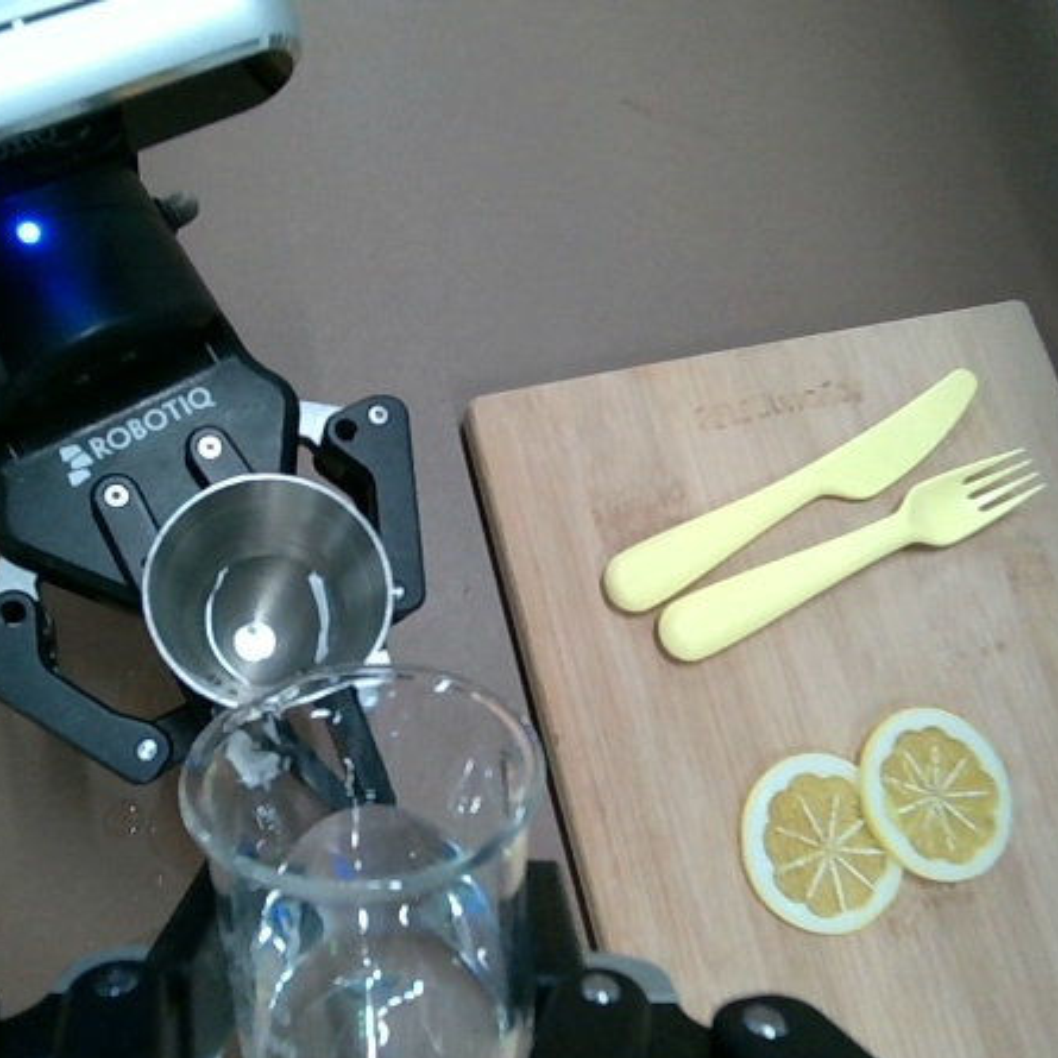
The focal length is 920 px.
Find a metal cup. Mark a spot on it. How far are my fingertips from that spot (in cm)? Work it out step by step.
Where the fingertips would meet: at (388, 910), depth ≈ 16.4 cm
Metal cup: at (265, 597), depth ≈ 18.8 cm
Ahead = object depth - fingertip depth = 18.8 - 16.4 = 2.4 cm
Right of the fingertips ≈ -2.7 cm
Down from the fingertips ≈ -5.5 cm
Distance = √(ahead² + right² + down²) = √(2.4² + (-2.7)² + (-5.5)²) = 6.6 cm
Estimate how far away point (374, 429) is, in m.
0.203
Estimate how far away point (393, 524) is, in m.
0.201
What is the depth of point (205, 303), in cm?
18.4
